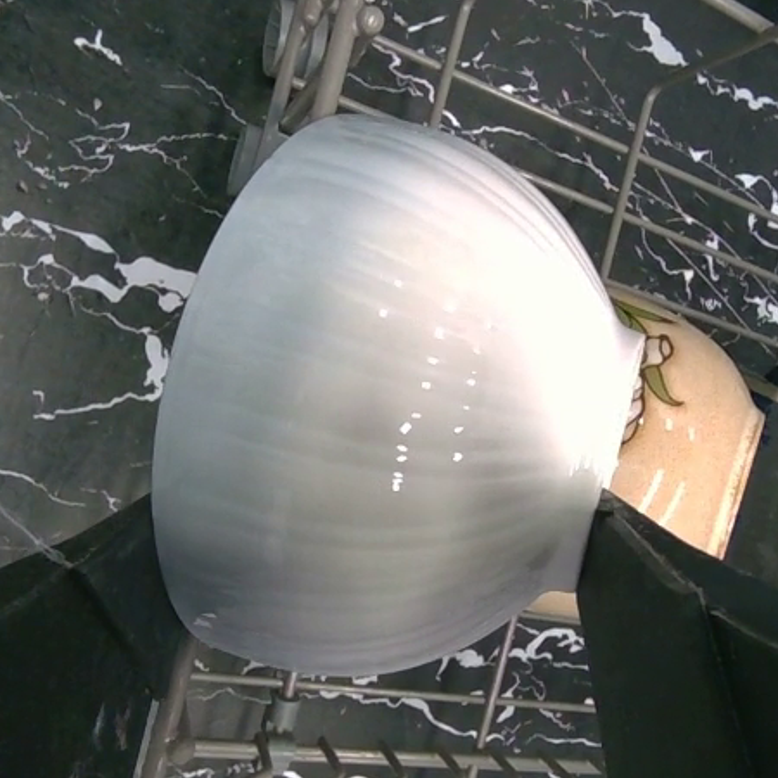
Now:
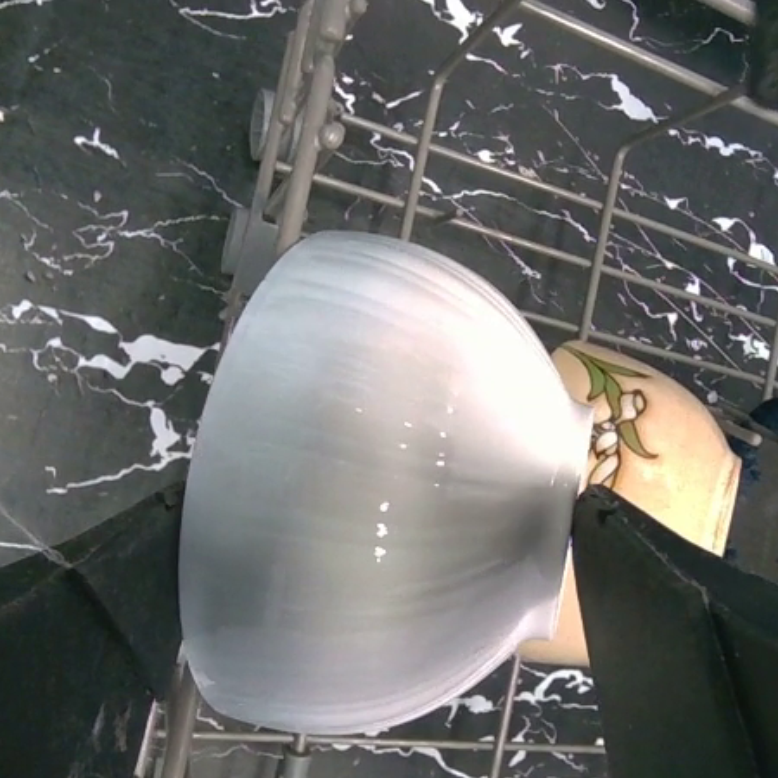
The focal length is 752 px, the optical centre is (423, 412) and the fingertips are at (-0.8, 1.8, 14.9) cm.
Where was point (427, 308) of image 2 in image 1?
[462, 203]
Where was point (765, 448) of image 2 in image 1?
out of view
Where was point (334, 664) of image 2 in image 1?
[333, 604]
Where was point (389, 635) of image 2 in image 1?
[393, 579]
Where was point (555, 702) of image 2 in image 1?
[546, 660]
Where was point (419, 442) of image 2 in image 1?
[449, 357]
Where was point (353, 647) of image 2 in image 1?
[354, 588]
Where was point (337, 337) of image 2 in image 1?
[355, 227]
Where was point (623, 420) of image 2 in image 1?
[648, 365]
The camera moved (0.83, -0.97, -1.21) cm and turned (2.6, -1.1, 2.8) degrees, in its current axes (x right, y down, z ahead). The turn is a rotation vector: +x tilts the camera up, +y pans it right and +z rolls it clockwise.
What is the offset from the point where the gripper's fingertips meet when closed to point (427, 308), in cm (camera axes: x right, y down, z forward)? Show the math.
In image 1: (462, 203)
Lens distortion: small
Corrected for the turn = (462, 203) rotated by (-2.6, 1.1, -2.8) degrees = (467, 237)
Disparity in y = 237 − 308 = -71 px
Pixels from centre = 237 − 412 = -175 px
Depth = (focal length × move down − pixels from centre × move ahead) / disparity = (752 × (-0.97) − (-175) × (-1.21)) / (-71) = (-729.44 − 211.75) / (-71) = -941.19 / (-71) = 13.3 cm
Right of the camera = (x − centre x) × depth / focal length = (427 − 423) × 13.3 / 752 = 0.1 cm
Down from the camera = (y − centre y) × depth / focal length = (308 − 412) × 13.3 / 752 = -1.8 cm
Offset = (right, down, depth) − fingertips = (0.1, -1.8, 13.3) − (-0.8, 1.8, 14.9) = (0.9, -3.6, -1.6) cm
Would the fingertips close on that exact spot? no
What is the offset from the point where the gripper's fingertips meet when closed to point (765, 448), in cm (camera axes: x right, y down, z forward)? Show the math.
In image 1: out of view, so can't triangulate
Estimated depth ≈ 30.3 cm
Right of the camera = (x − centre x) × depth / focal length = (765 − 423) × 30.3 / 752 = 13.8 cm
Down from the camera = (y − centre y) × depth / focal length = (448 − 412) × 30.3 / 752 = 1.5 cm
Offset = (right, down, depth) − fingertips = (13.8, 1.5, 30.3) − (-0.8, 1.8, 14.9) = (14.6, -0.3, 15.4) cm
Would the fingertips close on that exact spot? no
